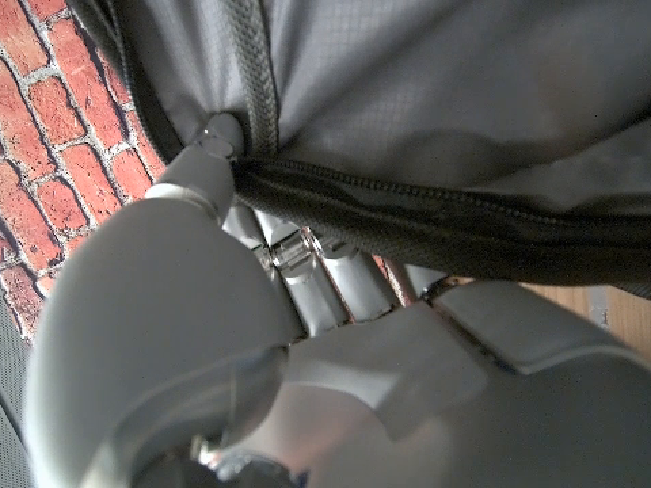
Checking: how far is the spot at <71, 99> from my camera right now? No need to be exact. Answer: 18 in.
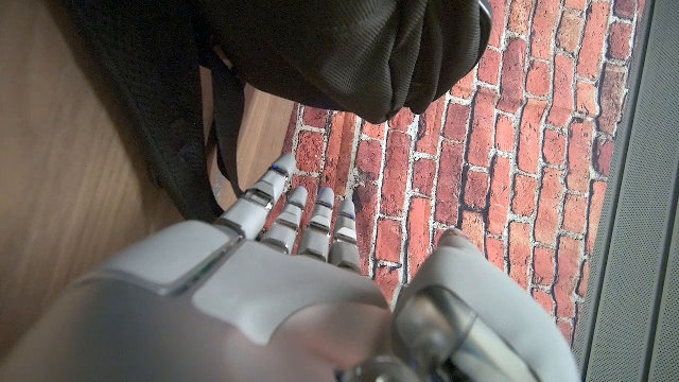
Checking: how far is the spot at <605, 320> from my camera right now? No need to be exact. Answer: 44 in.
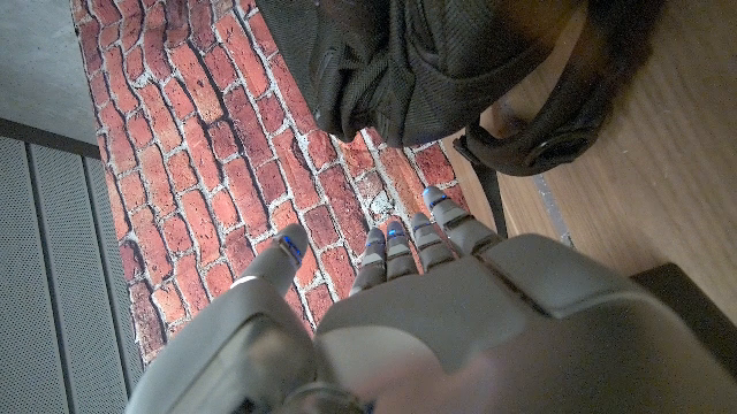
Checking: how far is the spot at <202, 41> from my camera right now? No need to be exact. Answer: 24 in.
